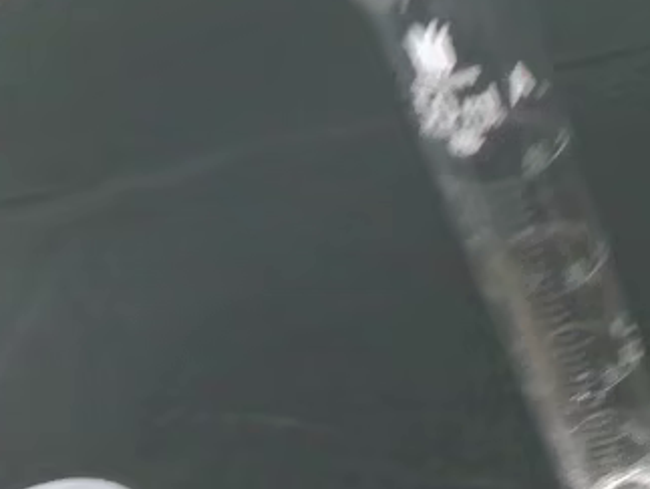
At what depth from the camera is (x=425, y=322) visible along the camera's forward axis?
455 millimetres

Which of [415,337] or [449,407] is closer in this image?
[449,407]

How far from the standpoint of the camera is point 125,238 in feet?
1.96

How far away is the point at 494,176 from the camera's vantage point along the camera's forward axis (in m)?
0.22

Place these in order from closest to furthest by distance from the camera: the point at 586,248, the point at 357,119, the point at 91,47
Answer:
the point at 586,248 < the point at 357,119 < the point at 91,47

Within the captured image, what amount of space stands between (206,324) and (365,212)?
0.280 ft

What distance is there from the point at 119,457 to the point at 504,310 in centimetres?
25.0

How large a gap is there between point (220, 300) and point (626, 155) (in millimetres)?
178

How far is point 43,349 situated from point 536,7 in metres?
0.29

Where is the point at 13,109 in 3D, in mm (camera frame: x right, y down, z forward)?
(-192, -82, 786)

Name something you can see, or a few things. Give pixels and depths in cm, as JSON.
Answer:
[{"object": "graduated cylinder", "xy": [554, 316], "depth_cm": 24.4}]

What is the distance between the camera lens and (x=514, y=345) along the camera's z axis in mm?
255

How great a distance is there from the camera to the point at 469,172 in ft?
0.74

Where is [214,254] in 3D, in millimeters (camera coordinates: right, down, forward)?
(-49, 5, 554)

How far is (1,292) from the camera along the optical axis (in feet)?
1.97

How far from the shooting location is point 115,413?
1.593 feet

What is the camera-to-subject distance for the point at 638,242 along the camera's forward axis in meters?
0.44

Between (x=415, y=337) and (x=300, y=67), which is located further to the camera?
(x=300, y=67)
